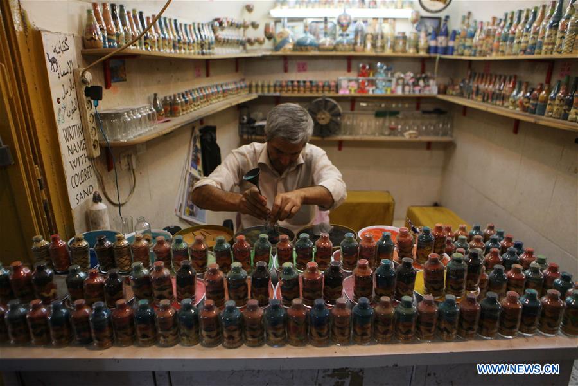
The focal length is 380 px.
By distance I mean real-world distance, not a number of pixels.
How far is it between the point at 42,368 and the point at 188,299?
50cm

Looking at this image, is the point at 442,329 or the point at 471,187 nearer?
the point at 442,329

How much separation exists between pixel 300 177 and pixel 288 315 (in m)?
1.28

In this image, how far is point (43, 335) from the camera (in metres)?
1.19

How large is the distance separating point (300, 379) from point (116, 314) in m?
0.63

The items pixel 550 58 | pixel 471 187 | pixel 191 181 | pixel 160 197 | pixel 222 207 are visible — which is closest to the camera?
pixel 222 207

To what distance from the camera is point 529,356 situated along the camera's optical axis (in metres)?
1.18

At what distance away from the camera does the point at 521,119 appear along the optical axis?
2959 millimetres

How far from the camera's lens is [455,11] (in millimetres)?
4473

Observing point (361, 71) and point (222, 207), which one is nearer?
point (222, 207)

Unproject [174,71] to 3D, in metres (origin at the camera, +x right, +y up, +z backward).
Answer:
(-0.96, 1.02, -3.18)

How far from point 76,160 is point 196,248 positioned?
99cm

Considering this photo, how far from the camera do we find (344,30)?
4.37 m

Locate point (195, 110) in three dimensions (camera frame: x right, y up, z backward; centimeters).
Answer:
(-82, 72, -331)

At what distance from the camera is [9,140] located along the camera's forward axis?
157 centimetres

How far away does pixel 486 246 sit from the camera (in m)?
1.60

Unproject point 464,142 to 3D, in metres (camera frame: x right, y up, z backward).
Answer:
(2.06, 0.59, -4.43)

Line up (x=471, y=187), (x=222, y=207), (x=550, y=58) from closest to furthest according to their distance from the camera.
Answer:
(x=222, y=207) → (x=550, y=58) → (x=471, y=187)

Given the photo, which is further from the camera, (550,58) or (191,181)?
(191,181)

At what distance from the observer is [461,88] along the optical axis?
4215mm

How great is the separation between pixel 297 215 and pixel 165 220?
4.25 ft

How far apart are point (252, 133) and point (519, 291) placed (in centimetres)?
391

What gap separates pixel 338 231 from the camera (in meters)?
1.79
